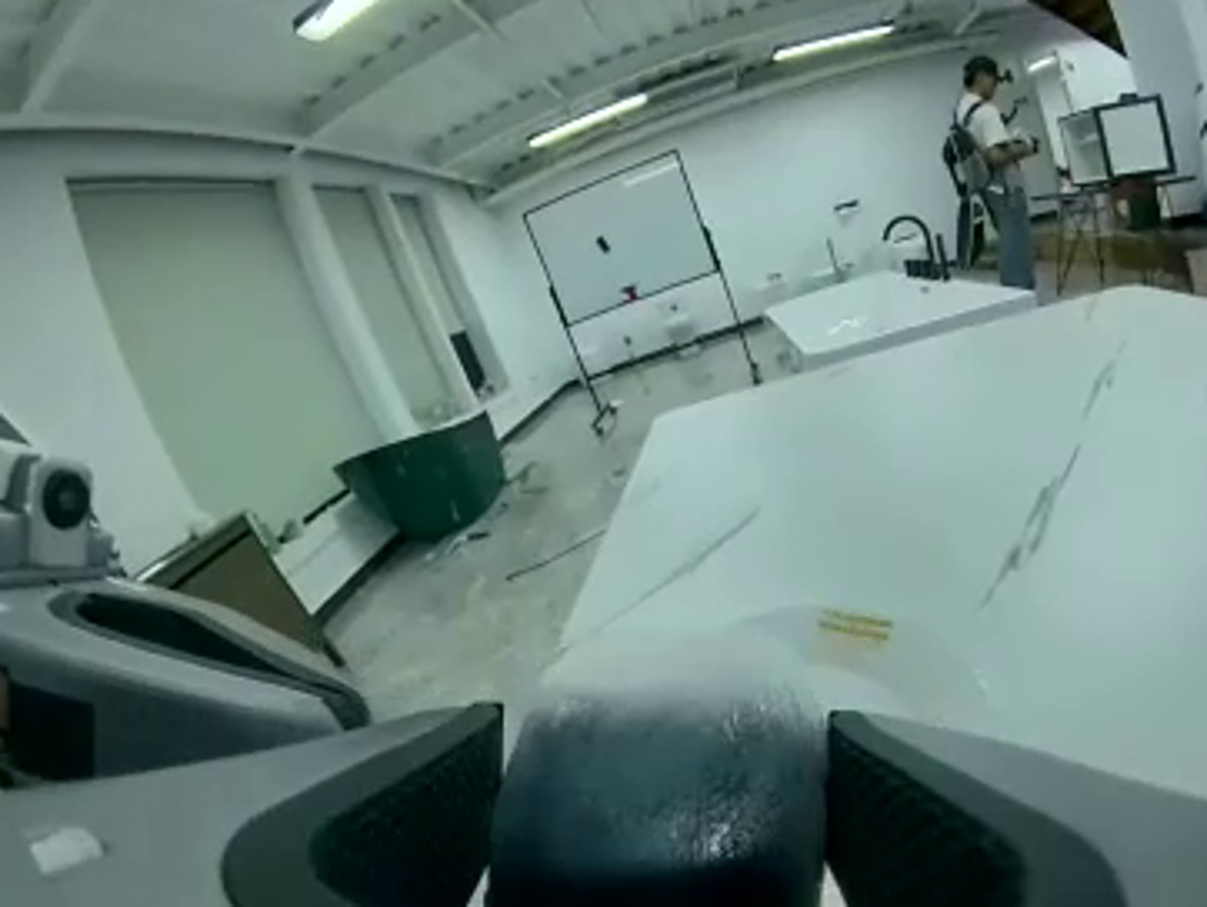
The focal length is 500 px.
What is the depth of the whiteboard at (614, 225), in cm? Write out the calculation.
Physical size ~ 94.0 cm
Endpoints: (598, 180), (642, 299)
Size in pixels = sqrt((642 - 598)**2 + (299 - 180)**2) = 127 px
Distance = focal length * physical size / size in pixels = 500 * 94.0 / 127 = 370.1 cm
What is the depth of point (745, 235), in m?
5.033
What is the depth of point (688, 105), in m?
4.522
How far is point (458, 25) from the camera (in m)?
2.294
